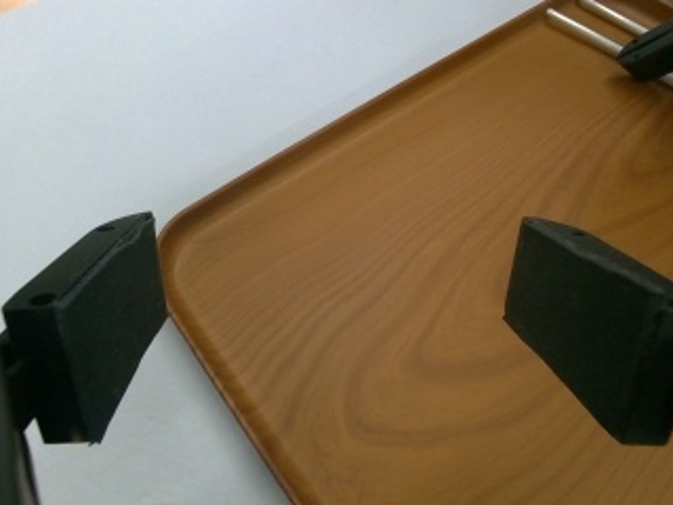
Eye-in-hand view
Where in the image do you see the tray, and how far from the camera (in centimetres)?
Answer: x=362, y=230, 23 cm
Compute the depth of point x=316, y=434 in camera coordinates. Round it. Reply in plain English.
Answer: About 19 cm from the camera.
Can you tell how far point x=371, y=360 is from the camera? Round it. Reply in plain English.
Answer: Approximately 20 cm.
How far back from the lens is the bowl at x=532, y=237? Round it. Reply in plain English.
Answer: I can't tell, because I don't see any bowl.
